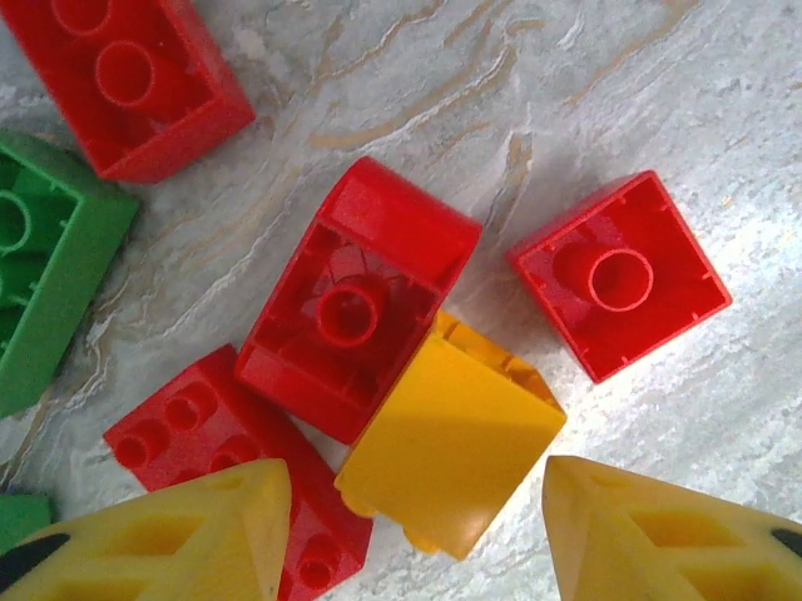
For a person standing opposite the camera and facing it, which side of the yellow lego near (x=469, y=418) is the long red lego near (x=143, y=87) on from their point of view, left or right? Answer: right
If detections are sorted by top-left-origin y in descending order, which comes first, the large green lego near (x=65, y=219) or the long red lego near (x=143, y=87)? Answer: the large green lego
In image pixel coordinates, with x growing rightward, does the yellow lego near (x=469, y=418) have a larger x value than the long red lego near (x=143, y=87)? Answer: yes
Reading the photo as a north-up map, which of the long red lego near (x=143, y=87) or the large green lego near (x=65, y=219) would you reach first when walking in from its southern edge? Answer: the large green lego
